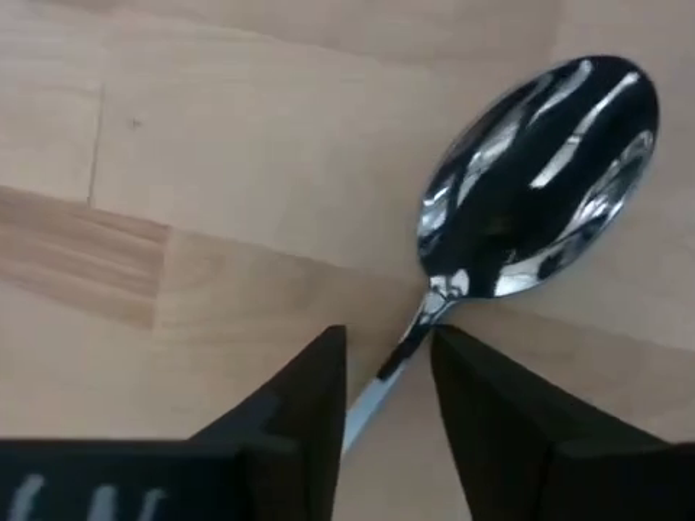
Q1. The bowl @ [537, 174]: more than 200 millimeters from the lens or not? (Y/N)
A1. N

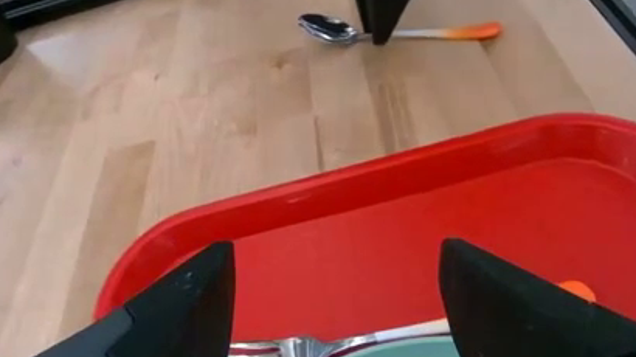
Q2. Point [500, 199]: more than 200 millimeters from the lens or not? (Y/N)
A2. Y

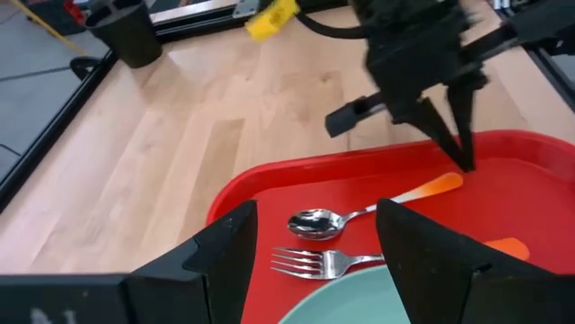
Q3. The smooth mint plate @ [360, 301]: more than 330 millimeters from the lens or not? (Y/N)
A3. N

